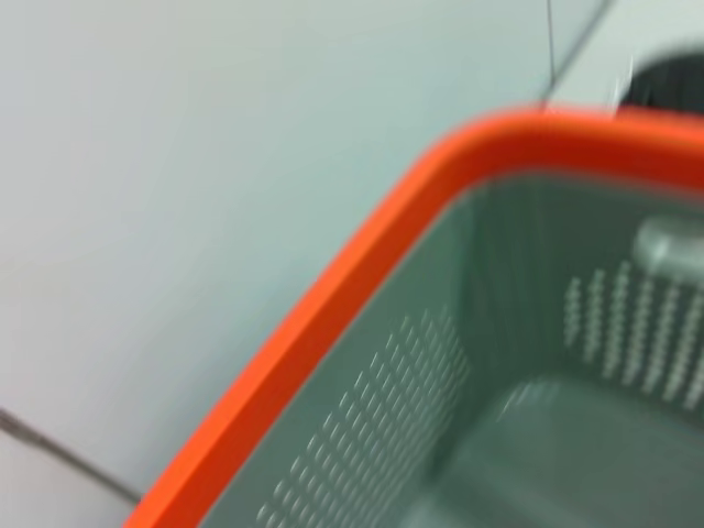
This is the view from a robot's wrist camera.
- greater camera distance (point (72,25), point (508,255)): point (508,255)
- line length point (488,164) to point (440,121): 6 inches
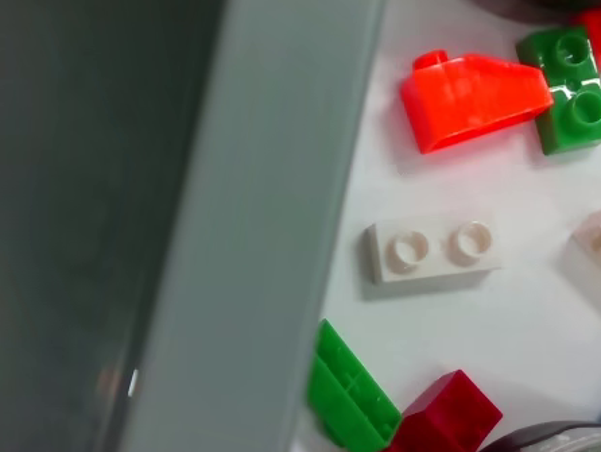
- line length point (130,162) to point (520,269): 4 inches
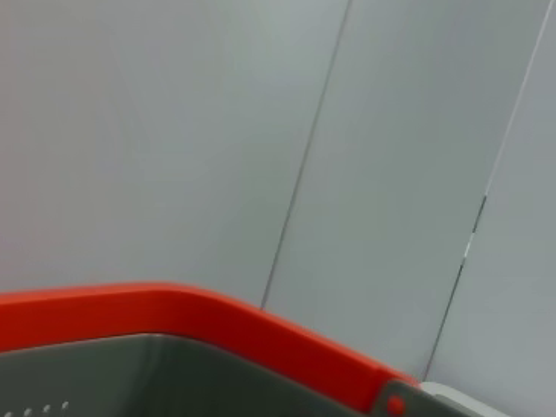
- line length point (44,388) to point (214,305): 4 inches
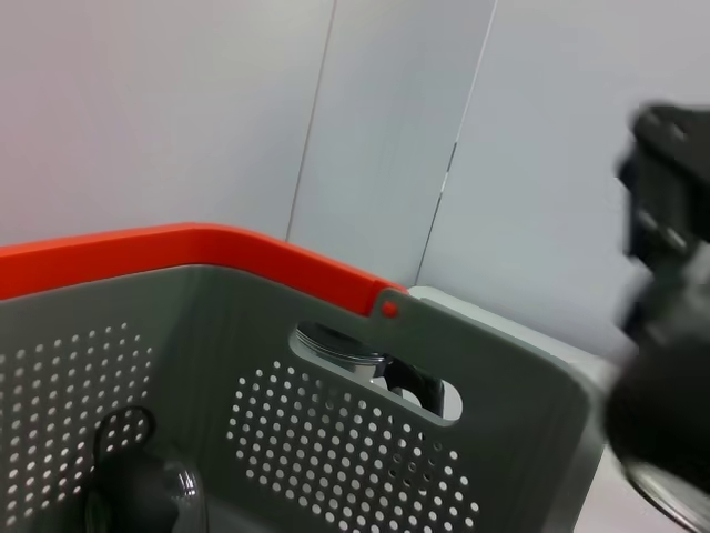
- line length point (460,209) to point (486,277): 4 inches
